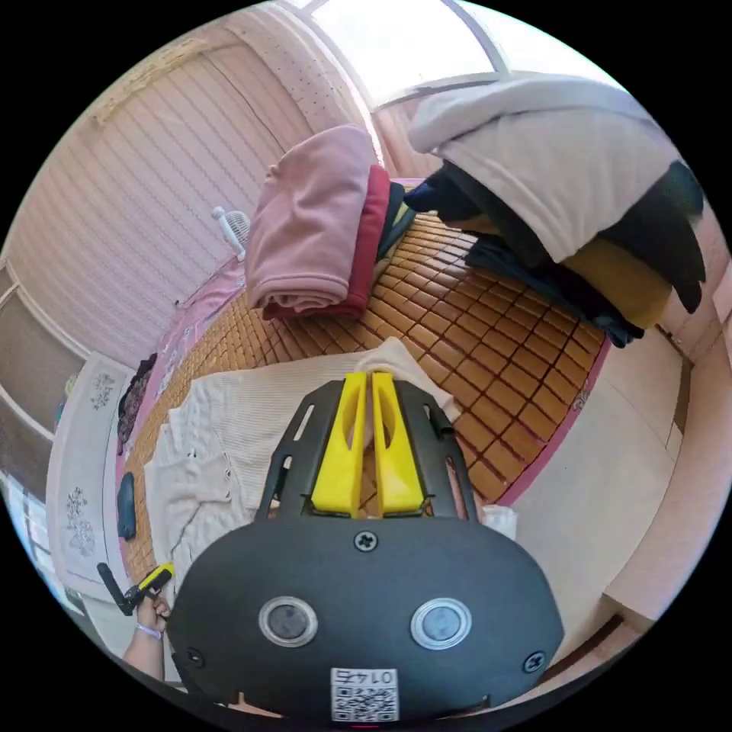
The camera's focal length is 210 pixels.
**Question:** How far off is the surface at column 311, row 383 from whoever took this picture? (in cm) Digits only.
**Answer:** 27.7

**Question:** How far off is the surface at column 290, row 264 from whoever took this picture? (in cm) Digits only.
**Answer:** 22.2

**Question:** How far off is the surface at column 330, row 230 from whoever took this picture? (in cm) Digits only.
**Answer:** 21.1

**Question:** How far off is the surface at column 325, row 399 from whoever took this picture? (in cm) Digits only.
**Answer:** 9.5

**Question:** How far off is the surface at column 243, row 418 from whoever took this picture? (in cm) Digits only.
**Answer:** 30.3

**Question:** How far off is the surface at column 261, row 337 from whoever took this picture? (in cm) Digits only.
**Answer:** 39.9

